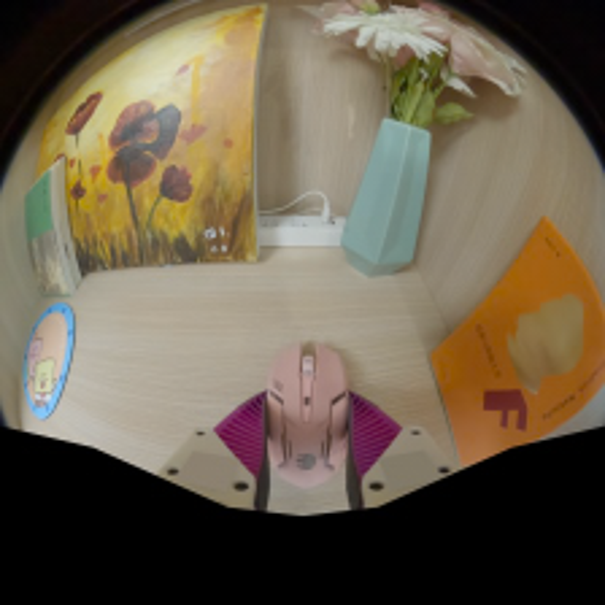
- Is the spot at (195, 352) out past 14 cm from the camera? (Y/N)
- Y
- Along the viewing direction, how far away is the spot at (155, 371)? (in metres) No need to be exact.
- 0.20 m
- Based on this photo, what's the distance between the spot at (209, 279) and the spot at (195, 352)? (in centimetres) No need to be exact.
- 10 cm
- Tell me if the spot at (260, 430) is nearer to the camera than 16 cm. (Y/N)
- Y
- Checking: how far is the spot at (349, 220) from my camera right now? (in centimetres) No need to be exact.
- 26 cm
